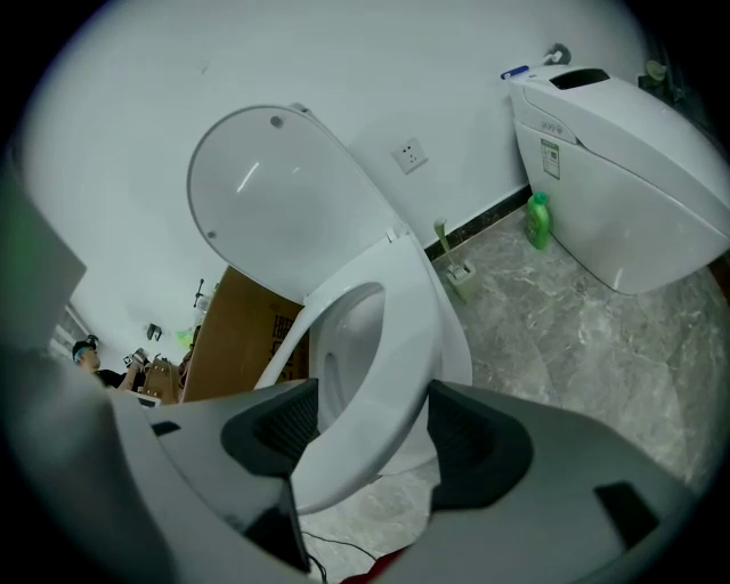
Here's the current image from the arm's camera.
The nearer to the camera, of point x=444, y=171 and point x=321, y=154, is point x=321, y=154.
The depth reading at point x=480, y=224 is 62.9 cm.
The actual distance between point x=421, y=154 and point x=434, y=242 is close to 35.2 cm.
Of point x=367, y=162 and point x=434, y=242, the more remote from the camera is point x=434, y=242.
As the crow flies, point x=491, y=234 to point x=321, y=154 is 72.1 cm.
